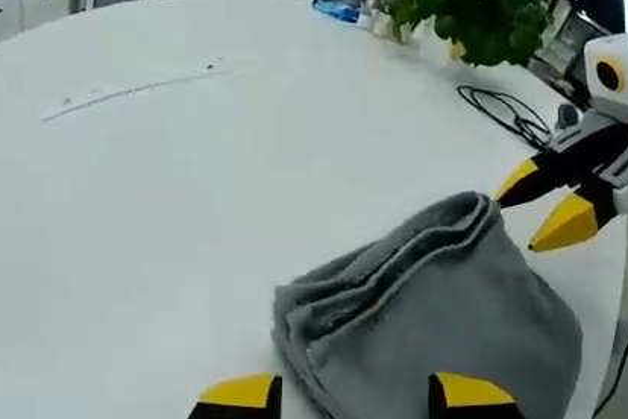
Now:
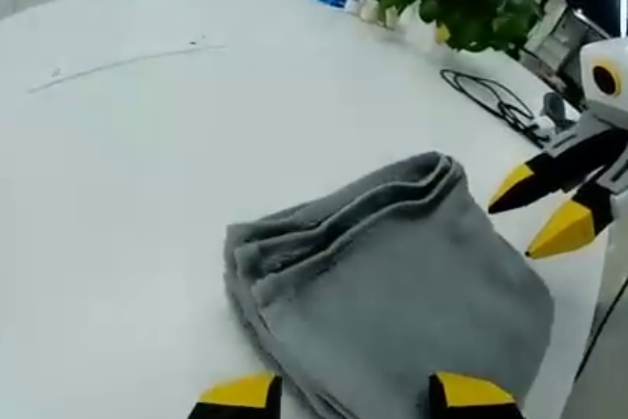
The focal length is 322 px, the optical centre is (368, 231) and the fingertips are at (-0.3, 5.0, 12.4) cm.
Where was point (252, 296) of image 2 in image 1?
[307, 358]
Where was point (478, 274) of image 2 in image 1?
[514, 312]
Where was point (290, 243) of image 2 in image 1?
[341, 302]
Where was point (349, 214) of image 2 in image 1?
[394, 265]
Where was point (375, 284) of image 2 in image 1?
[418, 329]
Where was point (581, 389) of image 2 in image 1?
out of view
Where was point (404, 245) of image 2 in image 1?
[444, 288]
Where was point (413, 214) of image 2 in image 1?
[453, 258]
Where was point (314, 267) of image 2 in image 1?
[365, 324]
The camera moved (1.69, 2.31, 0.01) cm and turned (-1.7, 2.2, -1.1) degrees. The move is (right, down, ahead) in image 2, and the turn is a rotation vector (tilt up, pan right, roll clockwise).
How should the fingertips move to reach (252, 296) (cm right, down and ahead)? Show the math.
In image 1: (307, 358)
Lens distortion: too large to triangulate
Depth ≈ 14.3 cm
Right of the camera ≈ -5.5 cm
Down from the camera ≈ 3.1 cm
From the fingertips = (right, down, depth) − fingertips = (-5.5, 3.1, 14.3) − (-0.3, 5.0, 12.4) = (-5.2, -1.9, 1.9) cm
Would the fingertips close on that exact spot? no
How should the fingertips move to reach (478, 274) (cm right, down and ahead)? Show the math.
In image 1: (514, 312)
Lens distortion: too large to triangulate
Depth ≈ 19.0 cm
Right of the camera ≈ 6.8 cm
Down from the camera ≈ 2.6 cm
From the fingertips = (right, down, depth) − fingertips = (6.8, 2.6, 19.0) − (-0.3, 5.0, 12.4) = (7.1, -2.4, 6.6) cm
Would the fingertips close on that exact spot? no
